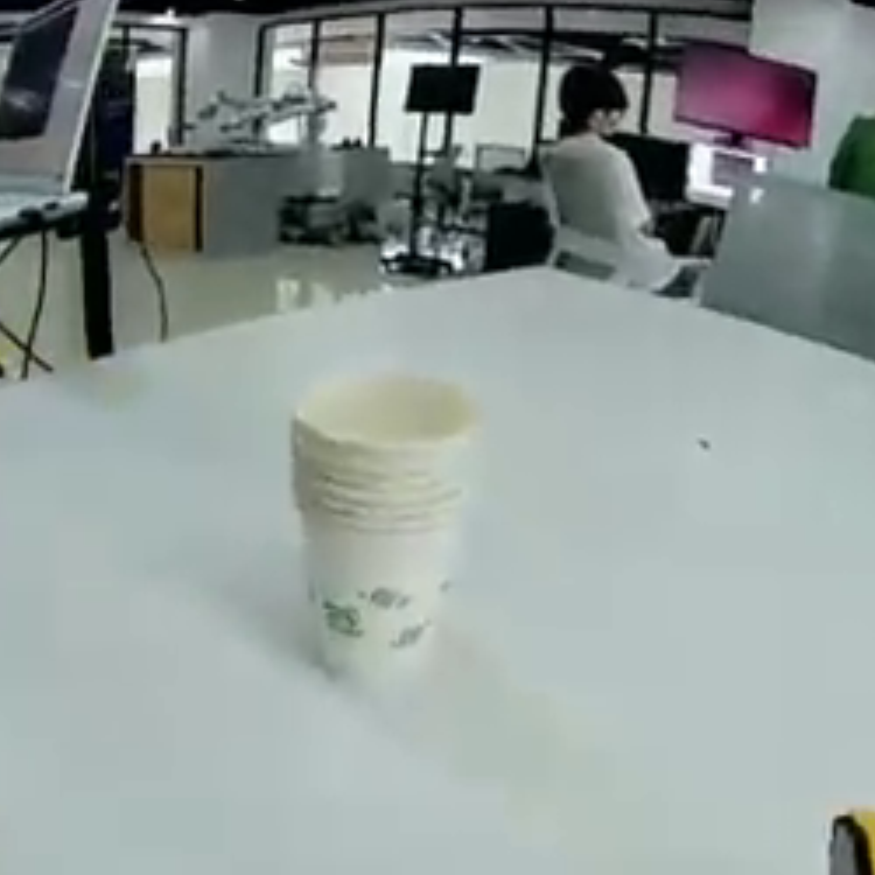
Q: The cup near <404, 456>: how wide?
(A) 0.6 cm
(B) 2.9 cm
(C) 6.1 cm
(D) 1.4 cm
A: (C)
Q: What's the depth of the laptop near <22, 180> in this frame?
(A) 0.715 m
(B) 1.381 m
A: (A)
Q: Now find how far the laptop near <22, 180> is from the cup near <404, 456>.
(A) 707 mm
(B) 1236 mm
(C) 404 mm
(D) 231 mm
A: (A)
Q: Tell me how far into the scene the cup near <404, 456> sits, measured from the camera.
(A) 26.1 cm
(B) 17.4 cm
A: (A)
